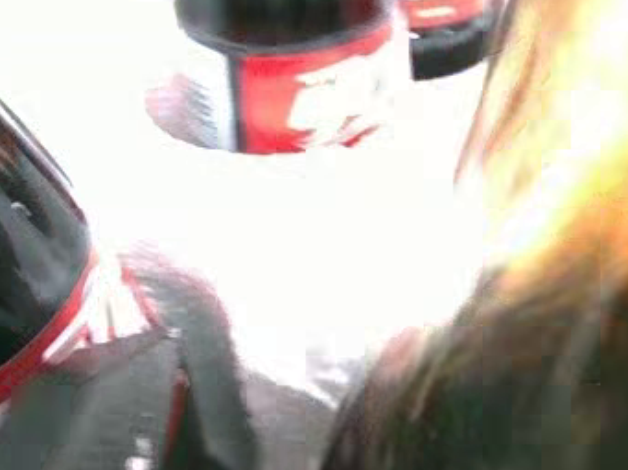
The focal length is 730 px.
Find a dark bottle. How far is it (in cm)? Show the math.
Location: (288, 65)
Edge pixels: (175, 4), (395, 4)
Span in the image = 395 - 175 = 220 px
True span ≈ 4.5 cm
Distance from the camera = focal length * true span / span in the image = 730 * 4.5 / 220 = 14.9 cm
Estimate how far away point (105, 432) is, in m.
0.076
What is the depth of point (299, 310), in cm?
12.6
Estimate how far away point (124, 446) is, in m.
0.081
